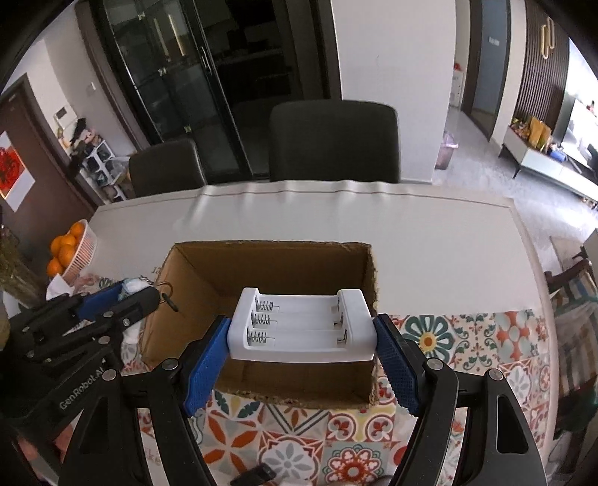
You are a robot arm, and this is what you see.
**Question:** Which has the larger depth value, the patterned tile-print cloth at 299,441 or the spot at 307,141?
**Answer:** The more distant is the spot at 307,141.

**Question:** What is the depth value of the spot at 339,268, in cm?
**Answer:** Estimated at 25.4cm.

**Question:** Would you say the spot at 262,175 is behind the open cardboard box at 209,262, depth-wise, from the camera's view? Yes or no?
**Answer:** yes

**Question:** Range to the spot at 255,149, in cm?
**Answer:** 189.2cm.

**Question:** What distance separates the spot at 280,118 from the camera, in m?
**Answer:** Depth: 0.572m.

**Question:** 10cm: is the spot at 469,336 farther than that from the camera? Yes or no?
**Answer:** yes

